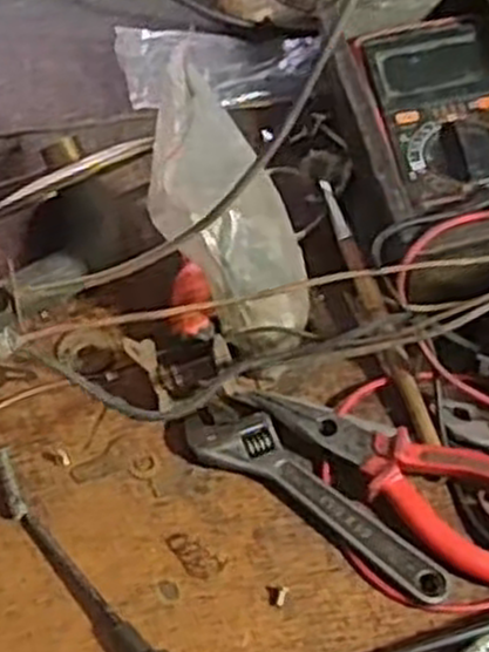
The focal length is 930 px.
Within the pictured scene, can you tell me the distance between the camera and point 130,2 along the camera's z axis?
65.1 cm

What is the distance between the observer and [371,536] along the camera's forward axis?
1.316ft

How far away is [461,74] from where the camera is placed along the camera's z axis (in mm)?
550

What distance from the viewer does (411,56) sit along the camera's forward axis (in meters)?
0.570

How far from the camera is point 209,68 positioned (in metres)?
0.615

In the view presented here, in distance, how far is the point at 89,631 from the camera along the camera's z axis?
37.4cm

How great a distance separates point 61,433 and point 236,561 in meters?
0.105

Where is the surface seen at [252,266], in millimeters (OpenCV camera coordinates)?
(4, -26, 433)

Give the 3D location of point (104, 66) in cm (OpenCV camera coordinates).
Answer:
(-8.7, -15.8, 61.3)

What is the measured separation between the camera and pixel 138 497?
16.46 inches

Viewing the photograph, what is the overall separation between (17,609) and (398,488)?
0.575 feet

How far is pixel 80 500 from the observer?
415 mm

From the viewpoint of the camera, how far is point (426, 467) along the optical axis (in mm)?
415

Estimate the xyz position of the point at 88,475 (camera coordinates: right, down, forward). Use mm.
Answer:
(-72, 69, 423)

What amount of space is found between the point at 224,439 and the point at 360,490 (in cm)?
6.7
